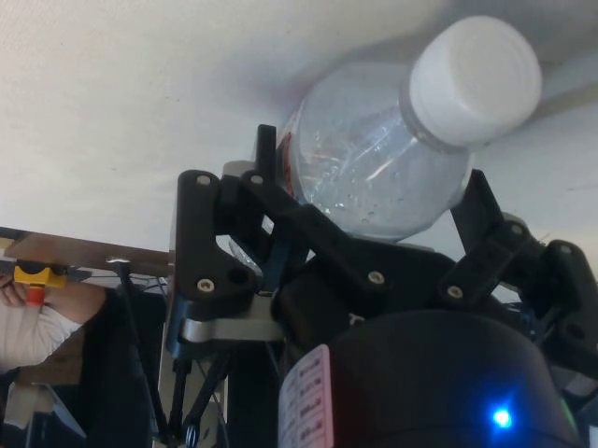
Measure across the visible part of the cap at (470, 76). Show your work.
Actual size ≈ 3.0 cm
Opposite edges: (442, 34), (507, 132)
Apparent size = √((507 - 442)² + (132 - 34)²) = 118 px
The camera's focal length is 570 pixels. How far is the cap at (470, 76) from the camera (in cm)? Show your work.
Depth = focal length × actual size / apparent size = 570 × 3.0 / 118 = 14.5 cm
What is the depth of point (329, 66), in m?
0.216
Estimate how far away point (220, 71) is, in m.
0.225
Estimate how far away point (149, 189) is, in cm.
40.1
